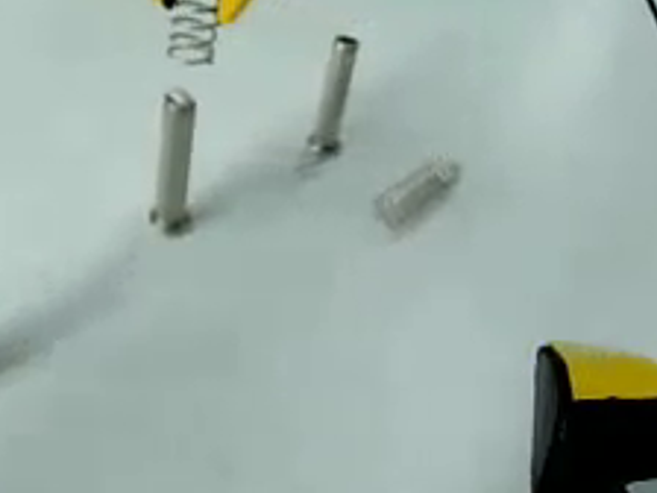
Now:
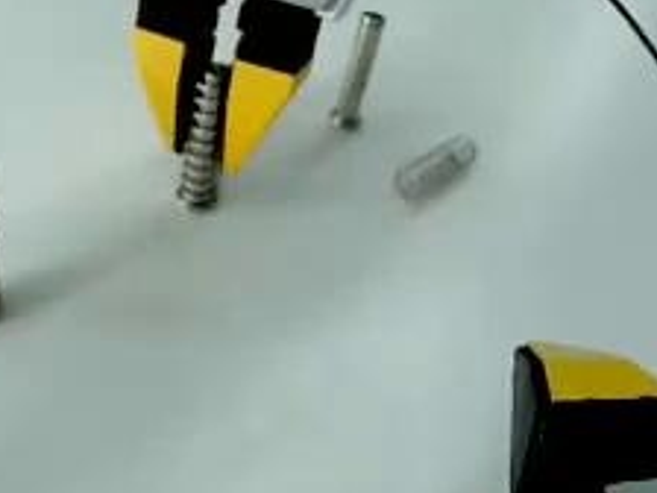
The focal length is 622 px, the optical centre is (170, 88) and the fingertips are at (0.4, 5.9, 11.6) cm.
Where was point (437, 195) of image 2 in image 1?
[421, 216]
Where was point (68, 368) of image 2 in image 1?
[56, 416]
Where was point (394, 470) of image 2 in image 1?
out of view
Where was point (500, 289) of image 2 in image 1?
[492, 300]
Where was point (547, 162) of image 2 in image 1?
[534, 169]
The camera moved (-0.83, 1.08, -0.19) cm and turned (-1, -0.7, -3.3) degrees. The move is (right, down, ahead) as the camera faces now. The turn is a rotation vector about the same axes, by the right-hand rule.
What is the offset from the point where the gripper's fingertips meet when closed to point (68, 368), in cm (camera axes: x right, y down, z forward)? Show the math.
In image 1: (56, 416)
Lens distortion: too large to triangulate
Depth ≈ 16.9 cm
Right of the camera ≈ -3.0 cm
Down from the camera ≈ 8.3 cm
From the fingertips = (right, down, depth) - fingertips = (-3.0, 8.3, 16.9) - (0.4, 5.9, 11.6) = (-3.4, 2.4, 5.3) cm
Would closing now pinch that exact spot? no
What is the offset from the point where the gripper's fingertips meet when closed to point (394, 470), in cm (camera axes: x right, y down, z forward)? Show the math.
In image 1: out of view, so can't triangulate
Depth ≈ 14.4 cm
Right of the camera ≈ 6.4 cm
Down from the camera ≈ 10.9 cm
From the fingertips = (right, down, depth) - fingertips = (6.4, 10.9, 14.4) - (0.4, 5.9, 11.6) = (6.0, 5.0, 2.8) cm
Would closing now pinch that exact spot? no
